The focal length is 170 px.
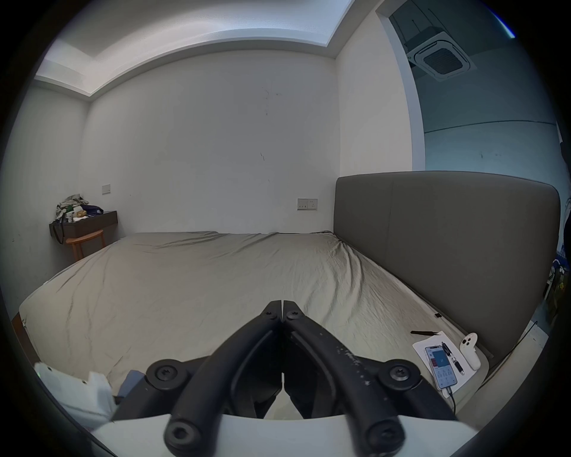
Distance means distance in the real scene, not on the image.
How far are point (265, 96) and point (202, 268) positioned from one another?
1.438 metres

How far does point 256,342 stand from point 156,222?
173.5 cm

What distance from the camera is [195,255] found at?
0.917 metres

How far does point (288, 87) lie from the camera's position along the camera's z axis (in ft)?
3.854

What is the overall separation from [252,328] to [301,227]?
142.2 cm

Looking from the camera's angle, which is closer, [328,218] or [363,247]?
[363,247]

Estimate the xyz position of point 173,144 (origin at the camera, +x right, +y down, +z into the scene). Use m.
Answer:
(-1.004, -0.758, 1.169)

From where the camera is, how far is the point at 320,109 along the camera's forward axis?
1.254 m

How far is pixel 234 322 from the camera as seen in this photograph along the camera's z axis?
1.479 feet

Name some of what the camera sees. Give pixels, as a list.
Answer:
- wooden stool (87, 238)
- grey headboard (448, 246)
- phone (440, 368)
- white controller (470, 351)
- dark wall shelf (92, 221)

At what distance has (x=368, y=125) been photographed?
0.910m

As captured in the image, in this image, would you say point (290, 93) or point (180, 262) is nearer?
point (180, 262)

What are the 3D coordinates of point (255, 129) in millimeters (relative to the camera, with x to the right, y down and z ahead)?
(-255, -838, 1244)

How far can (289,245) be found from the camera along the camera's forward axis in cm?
116.5

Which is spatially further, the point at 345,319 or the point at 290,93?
the point at 290,93

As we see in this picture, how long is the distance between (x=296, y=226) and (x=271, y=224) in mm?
217

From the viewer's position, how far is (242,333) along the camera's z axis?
0.069 m

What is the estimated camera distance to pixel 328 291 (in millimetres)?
632
